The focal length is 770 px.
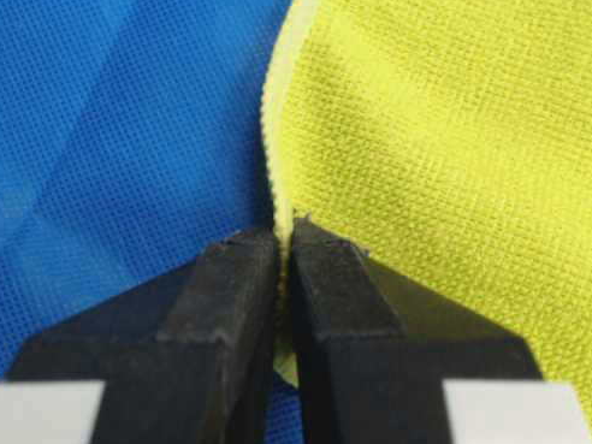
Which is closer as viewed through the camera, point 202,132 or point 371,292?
point 371,292

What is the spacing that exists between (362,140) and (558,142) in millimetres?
41

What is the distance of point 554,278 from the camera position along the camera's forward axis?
154 mm

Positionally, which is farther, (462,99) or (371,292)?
(462,99)

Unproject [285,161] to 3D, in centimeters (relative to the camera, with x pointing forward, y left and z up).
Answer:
(16.2, 0.2, 1.3)

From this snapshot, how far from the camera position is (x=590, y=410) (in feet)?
0.504

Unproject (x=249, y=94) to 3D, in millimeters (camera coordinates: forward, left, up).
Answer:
(154, 9, 26)

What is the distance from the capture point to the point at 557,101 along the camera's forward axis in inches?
6.36

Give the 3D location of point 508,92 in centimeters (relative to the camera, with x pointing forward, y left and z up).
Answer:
(16.3, -4.5, 2.8)

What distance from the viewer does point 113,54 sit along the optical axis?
14.6 centimetres

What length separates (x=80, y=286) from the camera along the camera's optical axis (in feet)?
0.465

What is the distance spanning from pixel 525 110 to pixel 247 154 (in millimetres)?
60

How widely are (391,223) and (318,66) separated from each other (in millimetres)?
37

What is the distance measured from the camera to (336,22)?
164mm

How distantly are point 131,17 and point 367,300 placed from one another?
8.4cm

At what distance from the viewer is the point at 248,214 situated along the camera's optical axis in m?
0.155

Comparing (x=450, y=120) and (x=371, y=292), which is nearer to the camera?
(x=371, y=292)

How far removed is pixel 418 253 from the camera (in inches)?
6.19

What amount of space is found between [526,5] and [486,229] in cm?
5.0

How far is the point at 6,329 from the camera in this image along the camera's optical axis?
0.138 m
